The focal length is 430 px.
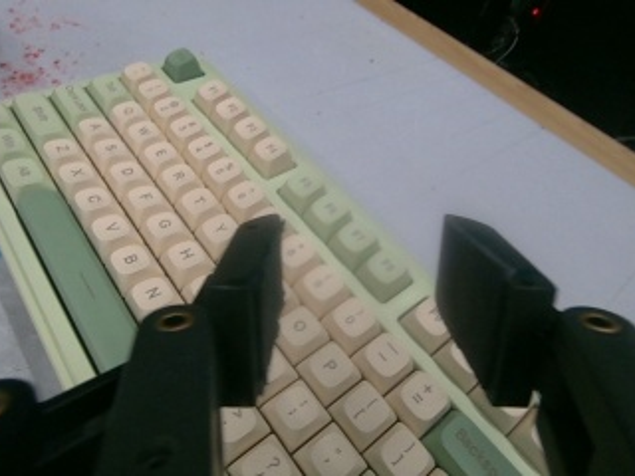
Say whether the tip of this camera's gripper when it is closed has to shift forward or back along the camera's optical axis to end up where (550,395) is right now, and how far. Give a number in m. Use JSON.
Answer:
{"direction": "back", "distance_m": 0.043}

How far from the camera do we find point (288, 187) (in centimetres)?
20.5

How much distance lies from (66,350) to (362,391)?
0.347 ft

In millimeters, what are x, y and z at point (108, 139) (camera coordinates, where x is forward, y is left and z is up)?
(216, 104, 49)

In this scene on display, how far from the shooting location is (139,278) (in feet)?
0.554

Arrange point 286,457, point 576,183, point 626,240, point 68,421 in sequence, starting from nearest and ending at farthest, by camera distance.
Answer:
1. point 68,421
2. point 286,457
3. point 626,240
4. point 576,183

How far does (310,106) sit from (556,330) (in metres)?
0.277

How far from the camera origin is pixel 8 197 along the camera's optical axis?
0.193 m

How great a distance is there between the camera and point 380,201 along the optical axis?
0.265 meters

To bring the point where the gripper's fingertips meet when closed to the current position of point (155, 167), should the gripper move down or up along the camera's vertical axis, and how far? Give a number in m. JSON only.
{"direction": "up", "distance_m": 0.040}

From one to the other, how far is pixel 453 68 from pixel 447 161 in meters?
0.147

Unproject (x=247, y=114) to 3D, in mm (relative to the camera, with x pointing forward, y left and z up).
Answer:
(235, 38, 67)

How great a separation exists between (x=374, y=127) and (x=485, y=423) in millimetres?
220

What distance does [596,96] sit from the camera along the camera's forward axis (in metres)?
1.450

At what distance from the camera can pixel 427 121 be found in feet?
1.089

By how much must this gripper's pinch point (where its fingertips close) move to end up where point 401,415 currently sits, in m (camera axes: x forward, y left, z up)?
(0.038, -0.018, -0.056)

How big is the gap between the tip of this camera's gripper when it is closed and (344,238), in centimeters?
7.7

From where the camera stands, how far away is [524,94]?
430mm

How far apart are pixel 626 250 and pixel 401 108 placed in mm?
185

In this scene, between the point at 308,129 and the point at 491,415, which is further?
the point at 308,129

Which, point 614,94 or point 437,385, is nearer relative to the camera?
point 437,385

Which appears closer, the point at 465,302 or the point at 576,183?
the point at 465,302

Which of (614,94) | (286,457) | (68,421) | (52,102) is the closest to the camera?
(68,421)

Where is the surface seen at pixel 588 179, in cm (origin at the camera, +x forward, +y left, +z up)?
(32.0, -20.5, 4.4)

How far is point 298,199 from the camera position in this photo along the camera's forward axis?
0.663ft

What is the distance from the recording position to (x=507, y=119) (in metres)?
0.356

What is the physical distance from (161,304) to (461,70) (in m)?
0.396
